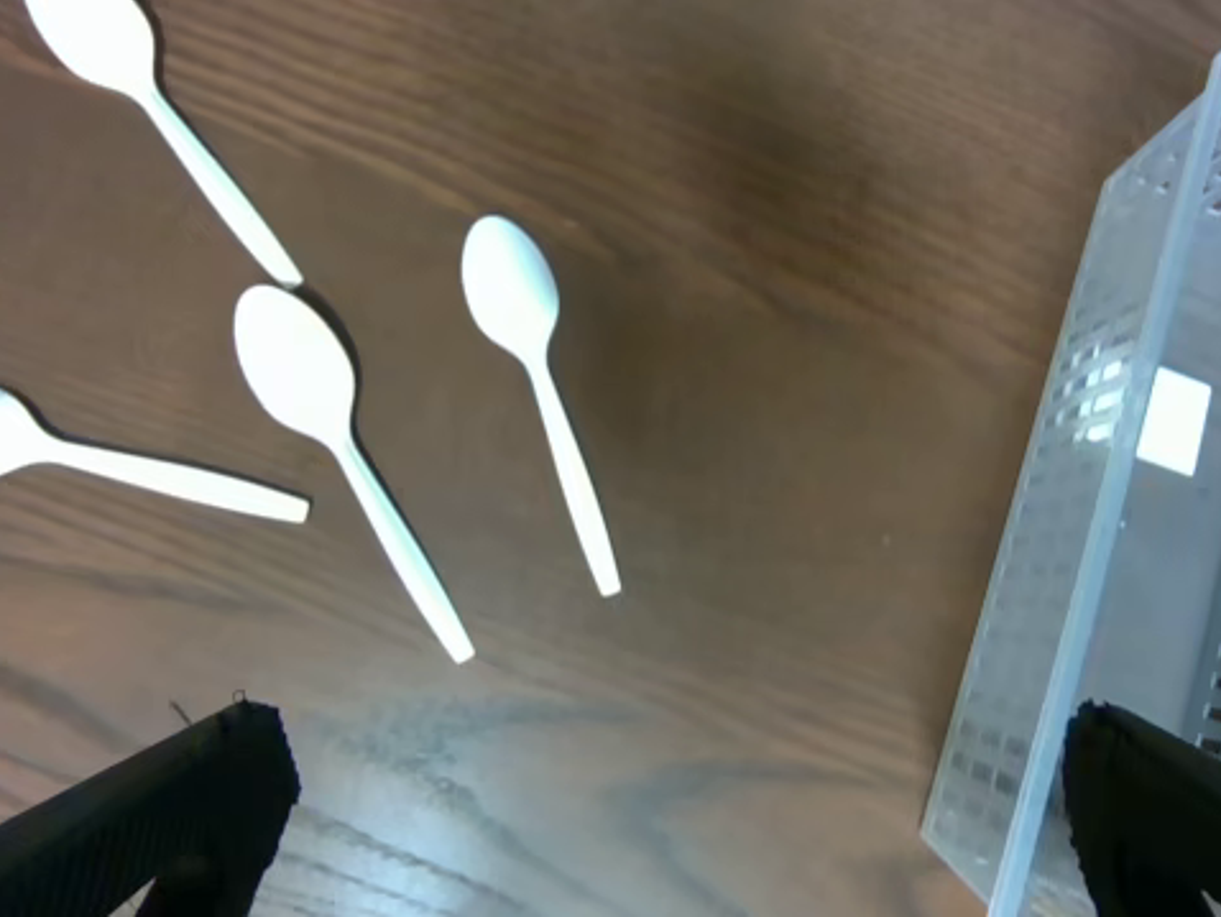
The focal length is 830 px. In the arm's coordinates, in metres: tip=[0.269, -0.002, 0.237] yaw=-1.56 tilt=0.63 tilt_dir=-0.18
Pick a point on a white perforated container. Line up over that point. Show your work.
White perforated container: at (1219, 575)
Spot straight below the gripper: (579, 634)
Offset right in the picture ≈ 0.287 m
Offset up in the picture ≈ 0.028 m
Picture right, in the arm's axes = (cos(yaw), sin(yaw)) = (cos(-1.56), sin(-1.56)) = (0.011, -1.000)
Picture up, in the arm's axes = (-sin(yaw), cos(yaw)) = (1.000, 0.011)
Move = offset right × picture right + offset up × picture up = 0.287 × (0.011, -1.000) + 0.028 × (1.000, 0.011) = (0.031, -0.287) m
New position = tip + move = (0.269, -0.002) + (0.031, -0.287) = (0.300, -0.289) m
Distance to move = √(0.031² + (-0.287)²) = 0.289 m
Lined up before moving (within 0.02 m)? 0.289 ≥ 0.02, so no
